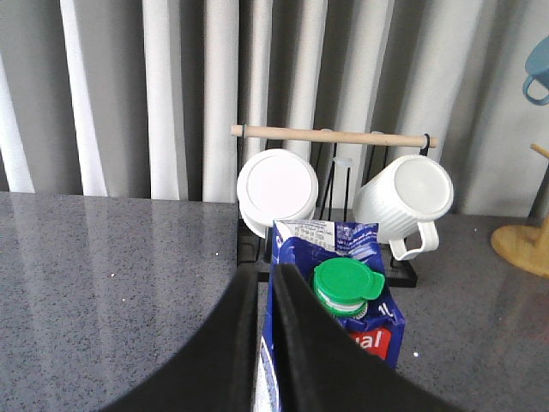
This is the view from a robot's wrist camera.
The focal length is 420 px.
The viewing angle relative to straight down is 62 degrees.
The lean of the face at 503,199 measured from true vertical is 3 degrees.
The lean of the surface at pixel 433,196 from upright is 50 degrees.
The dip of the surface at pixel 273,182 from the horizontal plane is 48 degrees.
